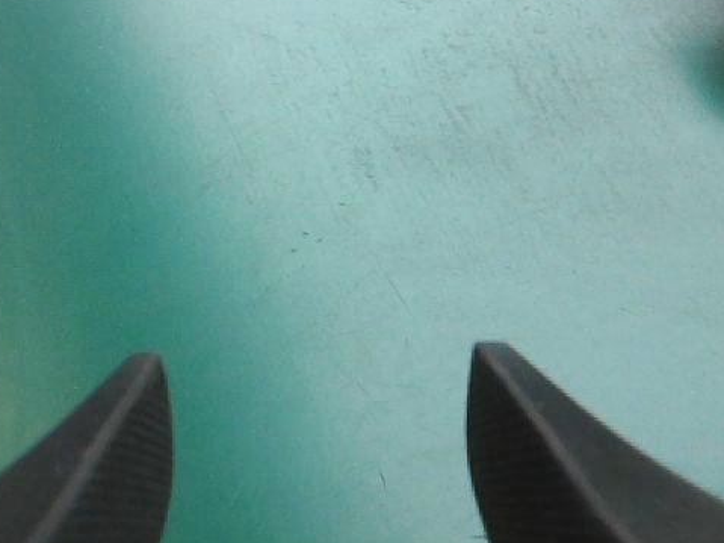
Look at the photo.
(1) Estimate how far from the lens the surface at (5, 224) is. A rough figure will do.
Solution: roughly 19 in
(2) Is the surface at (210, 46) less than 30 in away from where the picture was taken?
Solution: yep
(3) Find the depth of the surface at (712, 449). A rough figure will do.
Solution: roughly 14 in
